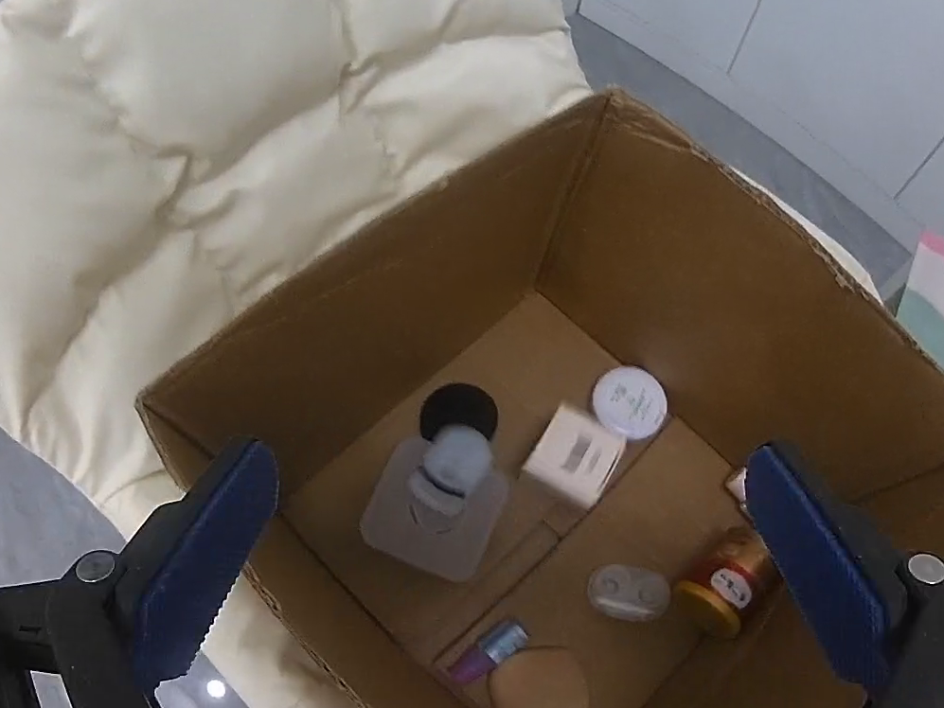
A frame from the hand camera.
1. Would the part of the open cardboard box located at <874, 323> be in the half of this photo touching the neighbouring image if the neighbour went on the left?
No
2. If the robot was trying to centre the open cardboard box located at <874, 323>, did its aim overshoot to the left?
Yes
